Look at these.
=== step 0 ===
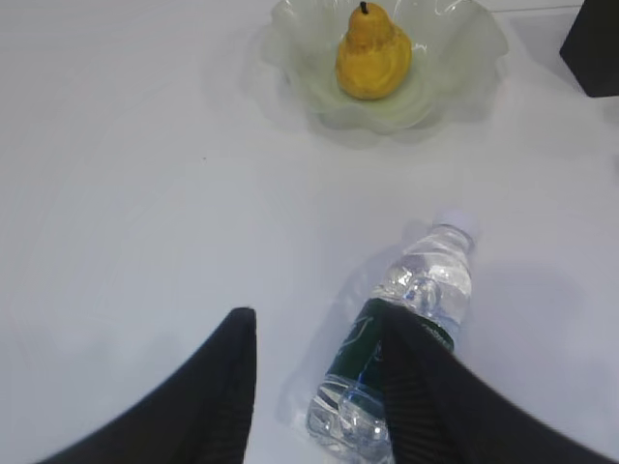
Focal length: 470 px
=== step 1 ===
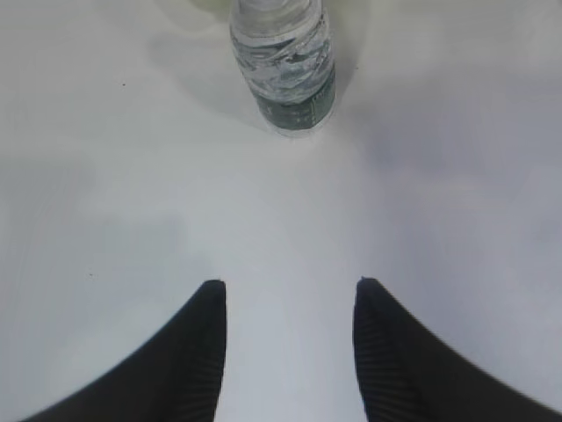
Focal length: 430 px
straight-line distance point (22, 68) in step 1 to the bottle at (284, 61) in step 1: 29.3 centimeters
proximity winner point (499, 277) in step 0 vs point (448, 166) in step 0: point (499, 277) in step 0
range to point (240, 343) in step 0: 9.7 centimeters
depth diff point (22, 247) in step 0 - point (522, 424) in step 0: 29.8 centimeters
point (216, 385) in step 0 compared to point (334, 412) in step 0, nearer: point (216, 385) in step 0
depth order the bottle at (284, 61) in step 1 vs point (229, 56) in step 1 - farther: point (229, 56) in step 1
